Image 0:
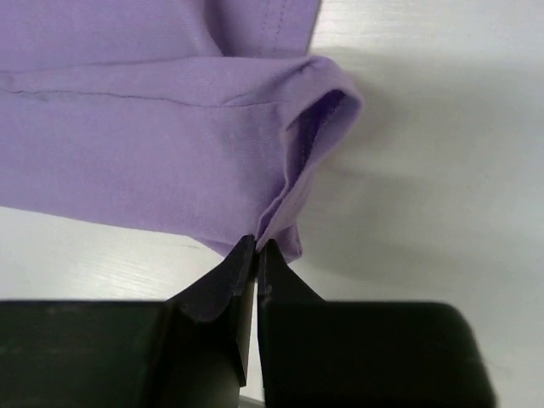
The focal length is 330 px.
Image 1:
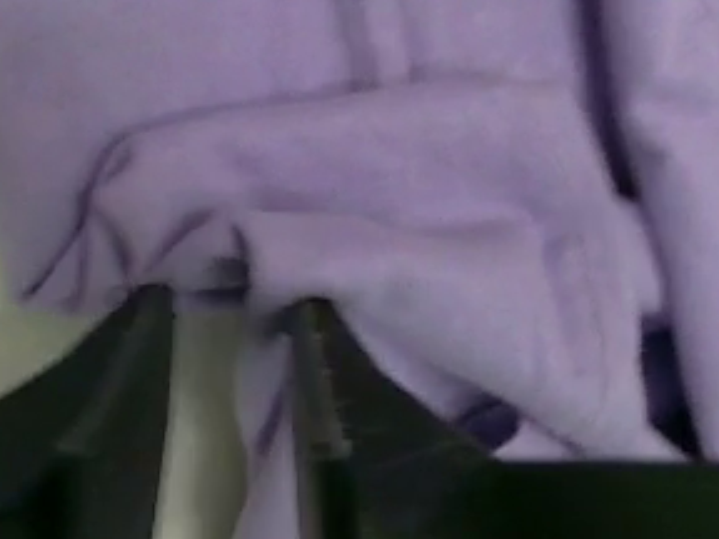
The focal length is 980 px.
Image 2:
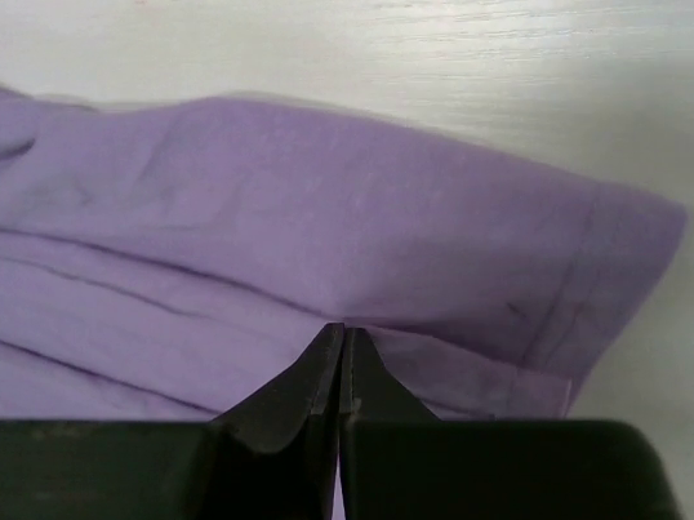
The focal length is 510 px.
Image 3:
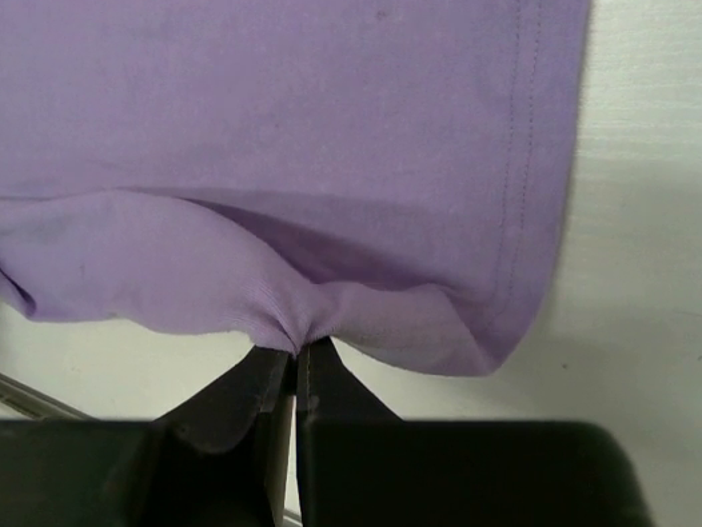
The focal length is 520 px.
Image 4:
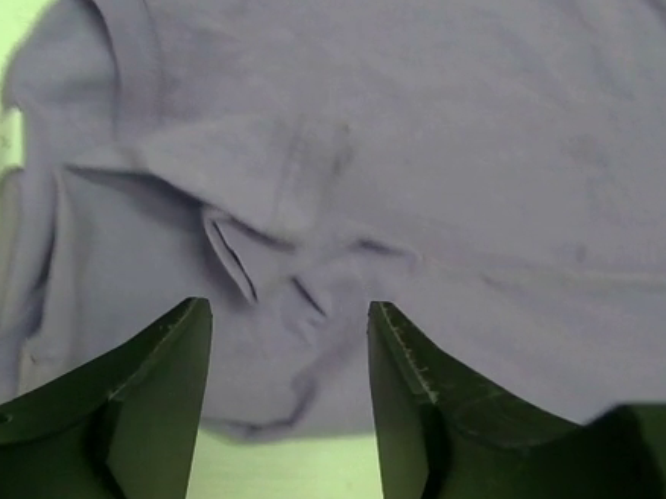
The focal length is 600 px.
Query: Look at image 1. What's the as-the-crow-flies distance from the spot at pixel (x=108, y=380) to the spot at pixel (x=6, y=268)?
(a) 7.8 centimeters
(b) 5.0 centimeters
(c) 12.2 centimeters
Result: (b)
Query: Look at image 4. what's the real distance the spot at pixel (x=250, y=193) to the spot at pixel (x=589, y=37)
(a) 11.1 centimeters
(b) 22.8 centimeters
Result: (b)
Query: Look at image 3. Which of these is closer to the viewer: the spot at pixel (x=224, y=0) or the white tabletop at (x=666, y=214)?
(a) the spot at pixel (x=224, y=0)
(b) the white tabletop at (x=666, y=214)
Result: (b)
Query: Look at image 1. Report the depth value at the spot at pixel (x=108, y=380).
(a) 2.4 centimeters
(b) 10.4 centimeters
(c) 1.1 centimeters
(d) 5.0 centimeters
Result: (b)
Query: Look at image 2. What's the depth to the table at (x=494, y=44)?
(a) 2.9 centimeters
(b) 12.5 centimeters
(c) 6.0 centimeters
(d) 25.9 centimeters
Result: (b)
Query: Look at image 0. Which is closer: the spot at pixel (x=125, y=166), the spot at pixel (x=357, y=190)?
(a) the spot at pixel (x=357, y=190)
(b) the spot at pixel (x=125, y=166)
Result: (a)
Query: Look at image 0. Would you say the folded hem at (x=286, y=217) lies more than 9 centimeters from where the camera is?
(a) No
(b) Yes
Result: (b)
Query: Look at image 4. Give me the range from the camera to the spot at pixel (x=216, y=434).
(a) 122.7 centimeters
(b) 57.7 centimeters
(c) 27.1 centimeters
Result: (c)
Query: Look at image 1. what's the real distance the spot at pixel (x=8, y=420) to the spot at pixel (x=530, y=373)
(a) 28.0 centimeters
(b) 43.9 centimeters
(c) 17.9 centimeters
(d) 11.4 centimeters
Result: (d)
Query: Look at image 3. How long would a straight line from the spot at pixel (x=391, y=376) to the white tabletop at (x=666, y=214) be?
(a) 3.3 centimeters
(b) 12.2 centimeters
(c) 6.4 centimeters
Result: (b)
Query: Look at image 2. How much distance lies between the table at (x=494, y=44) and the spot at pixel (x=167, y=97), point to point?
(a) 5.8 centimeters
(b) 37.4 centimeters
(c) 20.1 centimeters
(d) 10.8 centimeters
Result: (d)
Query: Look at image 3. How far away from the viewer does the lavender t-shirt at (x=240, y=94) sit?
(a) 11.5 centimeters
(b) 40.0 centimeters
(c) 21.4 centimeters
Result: (c)
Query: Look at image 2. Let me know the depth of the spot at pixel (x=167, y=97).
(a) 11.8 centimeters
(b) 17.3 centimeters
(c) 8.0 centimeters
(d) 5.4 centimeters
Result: (b)
